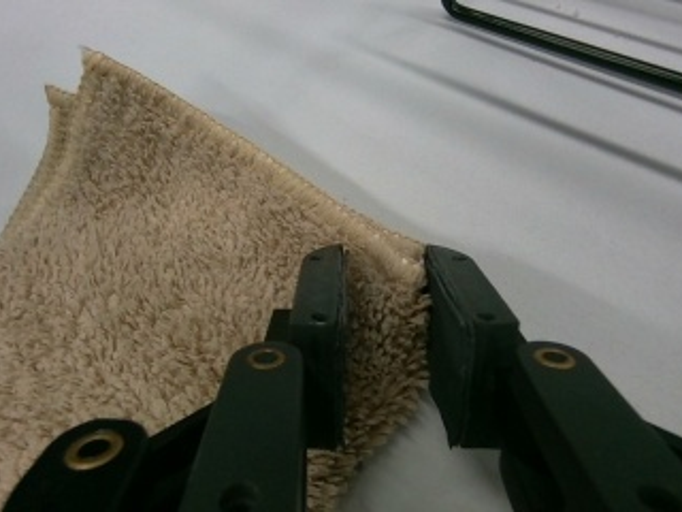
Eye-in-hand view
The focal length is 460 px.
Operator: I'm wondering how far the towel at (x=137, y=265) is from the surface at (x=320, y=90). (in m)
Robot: 0.084 m
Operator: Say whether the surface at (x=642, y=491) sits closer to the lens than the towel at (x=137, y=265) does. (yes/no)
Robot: yes
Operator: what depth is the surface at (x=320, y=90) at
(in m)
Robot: 0.156 m
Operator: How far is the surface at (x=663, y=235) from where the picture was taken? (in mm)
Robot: 108 mm
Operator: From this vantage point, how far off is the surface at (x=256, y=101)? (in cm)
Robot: 16.1 cm
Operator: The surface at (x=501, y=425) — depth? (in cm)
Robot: 6.9 cm
